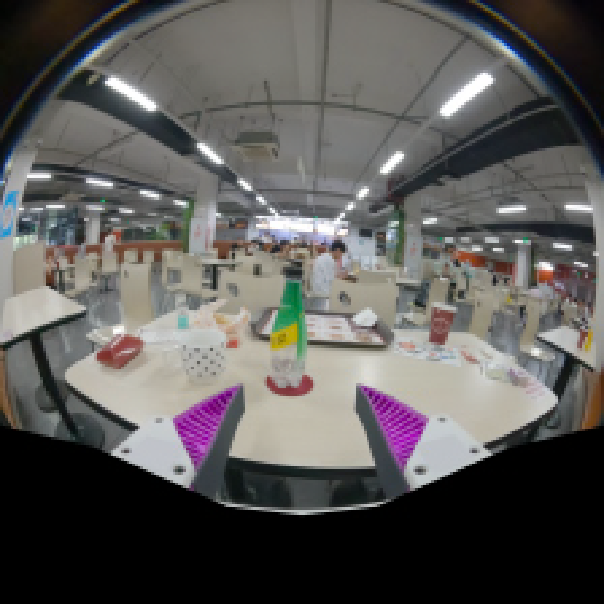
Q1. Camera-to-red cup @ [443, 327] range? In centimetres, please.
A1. 65.0

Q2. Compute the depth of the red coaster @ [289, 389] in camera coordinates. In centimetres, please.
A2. 40.2

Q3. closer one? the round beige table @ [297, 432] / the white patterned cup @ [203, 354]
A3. round beige table

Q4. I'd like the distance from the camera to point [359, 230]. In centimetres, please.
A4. 747.4

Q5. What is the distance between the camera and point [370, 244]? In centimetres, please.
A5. 736.0

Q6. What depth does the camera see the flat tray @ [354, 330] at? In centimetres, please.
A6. 73.2

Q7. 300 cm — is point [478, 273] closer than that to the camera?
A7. no

